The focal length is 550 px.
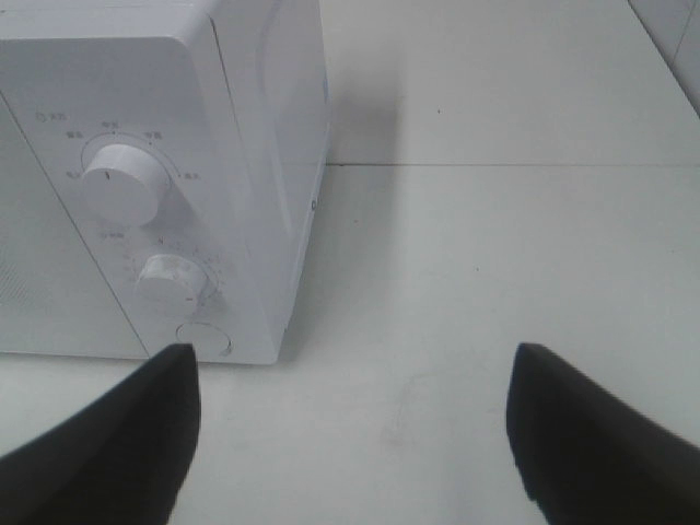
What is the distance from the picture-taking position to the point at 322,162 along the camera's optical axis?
0.537 meters

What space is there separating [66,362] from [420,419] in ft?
0.879

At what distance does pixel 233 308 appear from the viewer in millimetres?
343

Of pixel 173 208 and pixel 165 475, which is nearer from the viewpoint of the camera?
pixel 165 475

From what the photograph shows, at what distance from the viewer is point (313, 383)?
39.1 cm

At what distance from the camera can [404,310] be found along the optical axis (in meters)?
0.433

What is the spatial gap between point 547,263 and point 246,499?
29.5 cm

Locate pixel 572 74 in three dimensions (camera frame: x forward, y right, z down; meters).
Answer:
(0.679, 0.274, -0.206)

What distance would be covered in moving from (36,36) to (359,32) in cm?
63.6

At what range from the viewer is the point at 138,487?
90mm

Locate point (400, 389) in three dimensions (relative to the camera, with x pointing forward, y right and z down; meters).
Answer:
(0.382, 0.035, 0.104)

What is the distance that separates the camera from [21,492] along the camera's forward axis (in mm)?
64

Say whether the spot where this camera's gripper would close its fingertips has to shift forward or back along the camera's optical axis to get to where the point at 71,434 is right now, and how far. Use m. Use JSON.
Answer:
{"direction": "back", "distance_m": 0.041}

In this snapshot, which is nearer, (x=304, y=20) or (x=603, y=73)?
(x=304, y=20)

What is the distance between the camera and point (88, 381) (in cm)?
40.4

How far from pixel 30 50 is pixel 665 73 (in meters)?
0.685

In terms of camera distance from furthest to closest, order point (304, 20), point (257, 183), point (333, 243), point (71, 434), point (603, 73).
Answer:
point (603, 73)
point (333, 243)
point (304, 20)
point (257, 183)
point (71, 434)

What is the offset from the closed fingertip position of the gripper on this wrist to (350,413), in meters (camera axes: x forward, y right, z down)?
(0.251, 0.000, 0.086)

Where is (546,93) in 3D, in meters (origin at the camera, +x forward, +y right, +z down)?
(0.652, 0.232, -0.176)

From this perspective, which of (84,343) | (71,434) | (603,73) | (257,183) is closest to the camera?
(71,434)

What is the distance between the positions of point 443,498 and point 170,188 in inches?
9.35

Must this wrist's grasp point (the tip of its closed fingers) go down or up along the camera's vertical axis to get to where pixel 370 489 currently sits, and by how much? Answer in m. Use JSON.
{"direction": "down", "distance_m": 0.120}

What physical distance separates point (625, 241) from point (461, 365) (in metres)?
0.197

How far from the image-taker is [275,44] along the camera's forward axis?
34.7 cm

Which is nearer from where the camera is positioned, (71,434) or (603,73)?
(71,434)

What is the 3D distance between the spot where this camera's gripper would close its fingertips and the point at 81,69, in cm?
19.0

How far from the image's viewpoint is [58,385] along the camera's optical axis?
1.322ft
